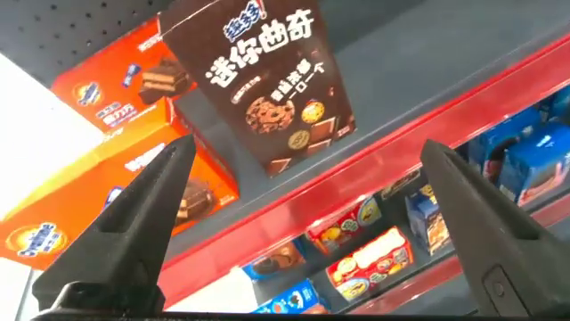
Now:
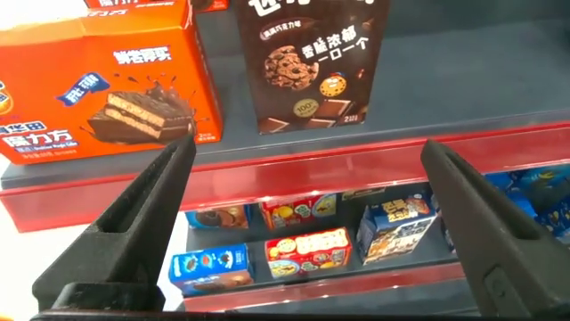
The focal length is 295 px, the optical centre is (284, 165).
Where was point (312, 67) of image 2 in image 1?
[286, 105]
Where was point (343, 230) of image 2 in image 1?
[395, 229]
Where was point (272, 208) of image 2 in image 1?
[319, 234]
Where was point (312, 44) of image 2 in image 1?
[277, 88]
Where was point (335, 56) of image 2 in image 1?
[302, 88]
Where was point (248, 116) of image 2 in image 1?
[255, 166]
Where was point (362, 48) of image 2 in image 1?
[322, 72]
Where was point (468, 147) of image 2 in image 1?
[464, 109]
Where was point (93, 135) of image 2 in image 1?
hidden
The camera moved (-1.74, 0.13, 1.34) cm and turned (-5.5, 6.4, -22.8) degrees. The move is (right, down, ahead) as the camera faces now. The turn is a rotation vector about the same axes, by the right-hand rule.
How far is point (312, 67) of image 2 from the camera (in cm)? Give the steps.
Match in image 1: (286, 105)
Lens distortion: small
With the camera's turn undone = (286, 105) rotated by (5.5, -6.4, 22.8) degrees = (283, 75)
Parallax in x = 283 - 312 = -29 px
Pixels from centre = 283 - 284 = -1 px
Depth = (focal length * move right - pixels from centre * move ahead) / parallax = (295 * (-1.74) - (-1) * 1.34) / (-29) = (-513.3 - (-1.34)) / (-29) = -511.96 / (-29) = 17.7 cm
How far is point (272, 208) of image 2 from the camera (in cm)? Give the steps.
Match in image 1: (319, 234)
Lens distortion: small
With the camera's turn undone = (319, 234) rotated by (5.5, -6.4, 22.8) degrees = (263, 207)
Parallax in x = 263 - 272 = -9 px, too small to triangulate
Depth by eye ~ 54.2 cm
